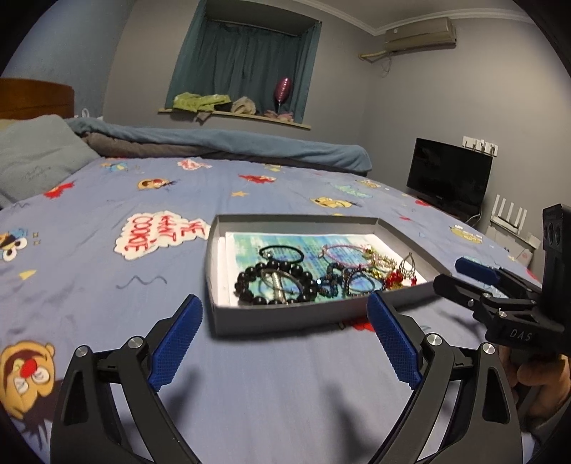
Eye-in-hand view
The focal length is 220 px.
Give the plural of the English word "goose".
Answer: Geese
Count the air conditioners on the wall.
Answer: One
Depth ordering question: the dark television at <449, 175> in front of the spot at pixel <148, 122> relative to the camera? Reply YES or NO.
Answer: YES
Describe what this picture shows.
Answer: A black gripper reaches over a bed with a cartoon-print sheet, where an open box of bracelets and beaded jewelry sits, with a screen and a curtained window in the background.
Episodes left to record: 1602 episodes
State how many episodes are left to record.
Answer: 1602 episodes
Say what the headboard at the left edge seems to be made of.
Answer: It seems to be made of brown wood.
